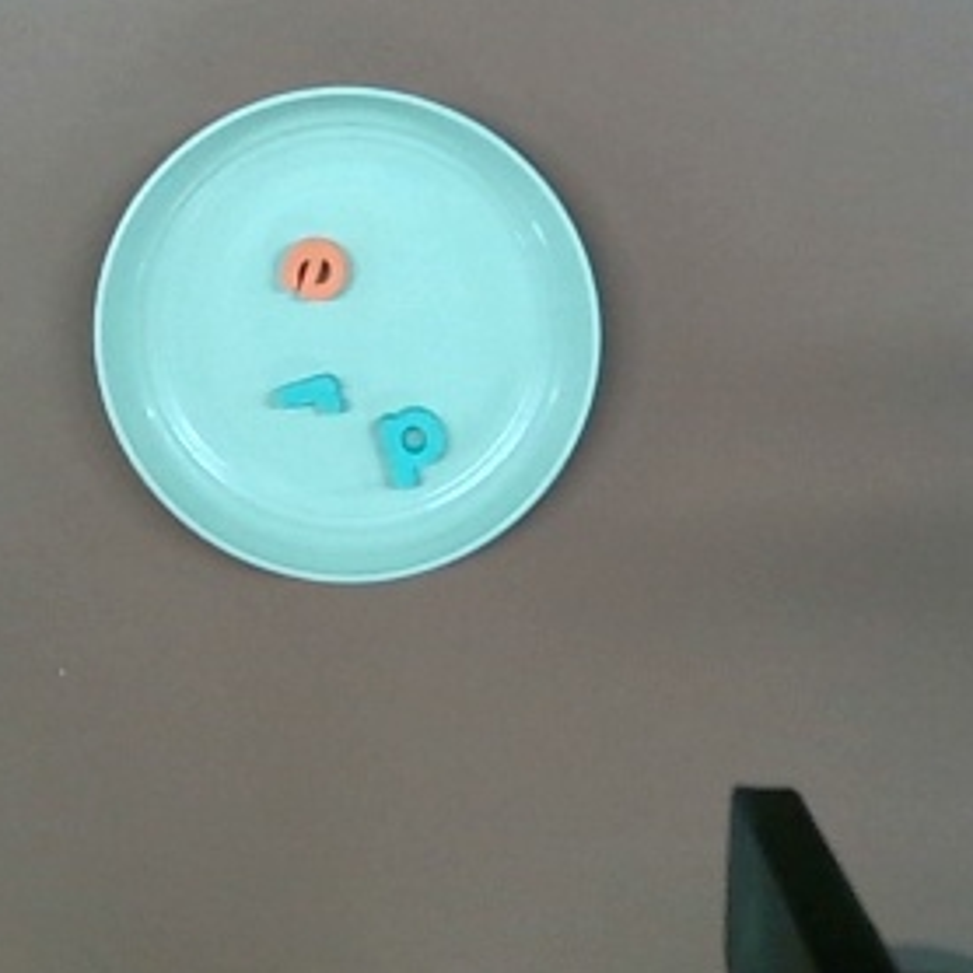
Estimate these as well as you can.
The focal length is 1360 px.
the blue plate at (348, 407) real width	19.8 cm.
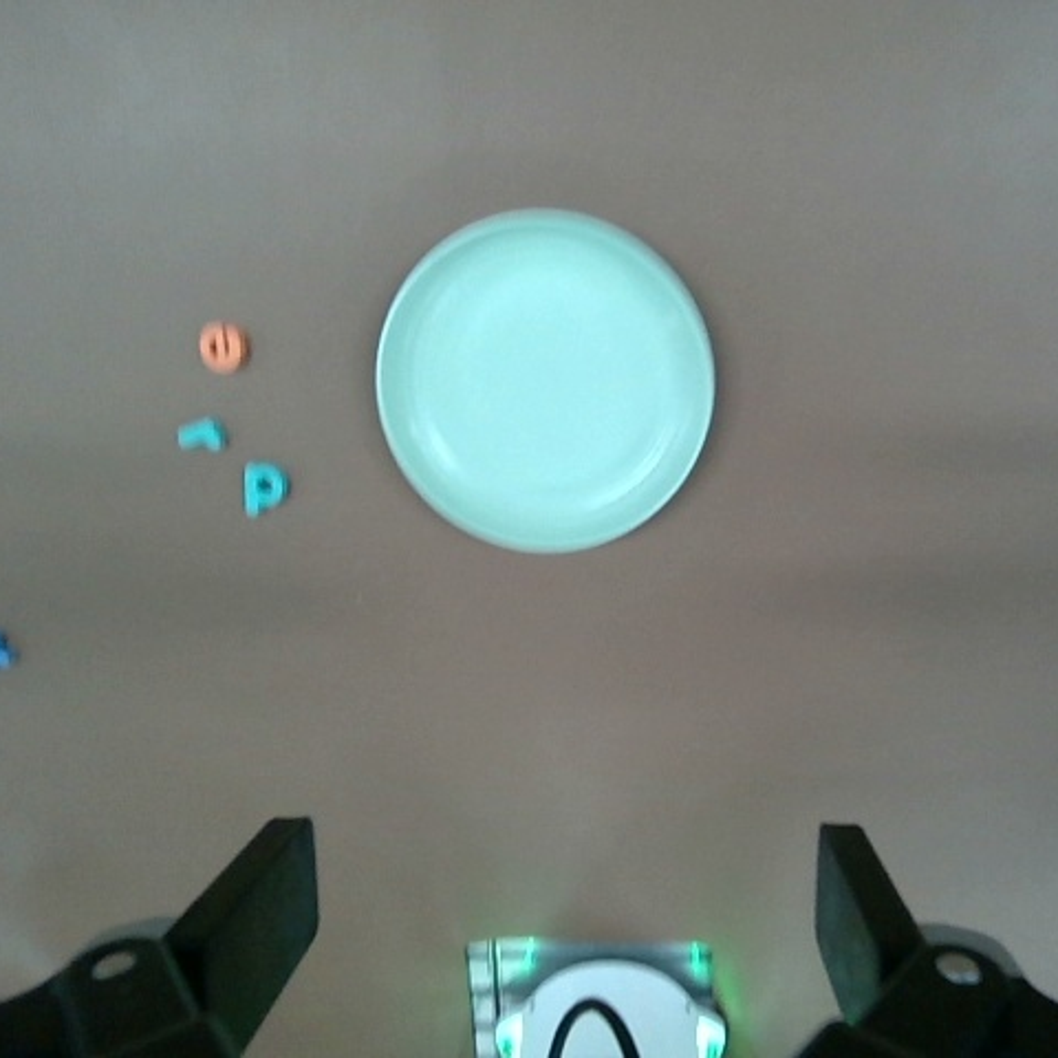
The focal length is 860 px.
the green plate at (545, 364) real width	19.8 cm.
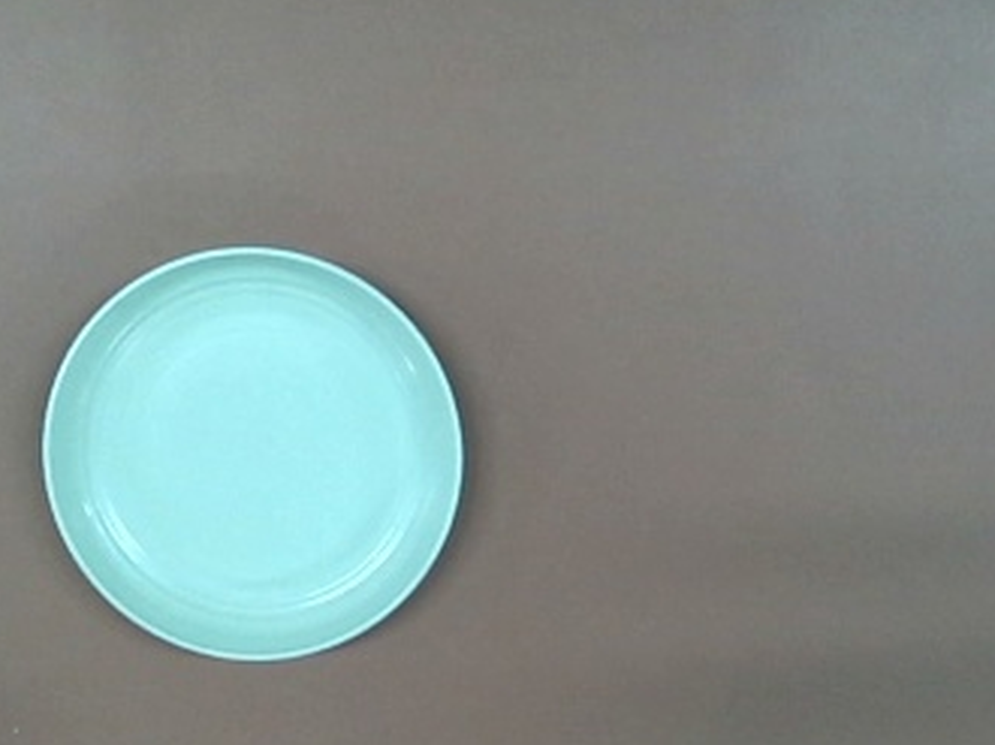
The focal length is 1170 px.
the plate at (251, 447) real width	19.9 cm.
